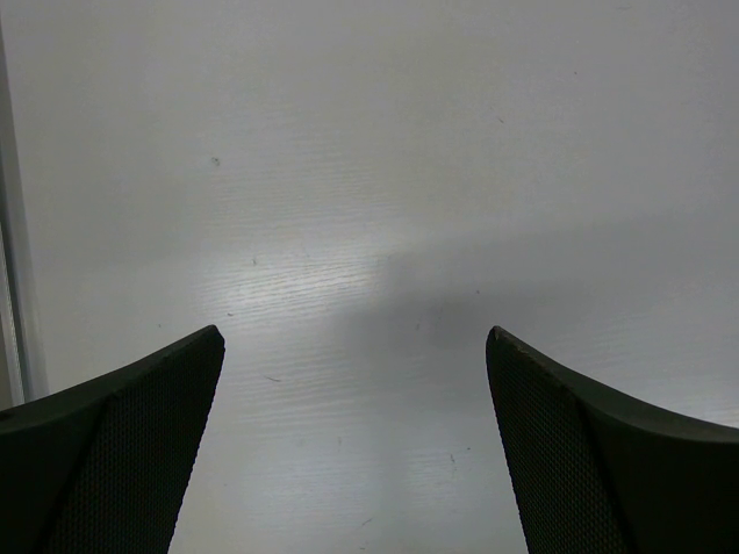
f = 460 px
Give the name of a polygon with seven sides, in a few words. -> A heptagon
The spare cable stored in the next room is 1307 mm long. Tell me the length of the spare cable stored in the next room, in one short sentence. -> The spare cable is 1307 mm long.
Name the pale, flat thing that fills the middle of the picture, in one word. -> Surface
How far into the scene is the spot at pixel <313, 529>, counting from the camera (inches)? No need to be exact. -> 13 inches
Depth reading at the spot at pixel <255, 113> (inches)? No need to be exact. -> 14 inches
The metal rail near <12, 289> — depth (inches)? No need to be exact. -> 14 inches
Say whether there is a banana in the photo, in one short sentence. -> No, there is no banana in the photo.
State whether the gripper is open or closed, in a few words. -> It is open.
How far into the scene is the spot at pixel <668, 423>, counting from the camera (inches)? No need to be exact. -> 3 inches
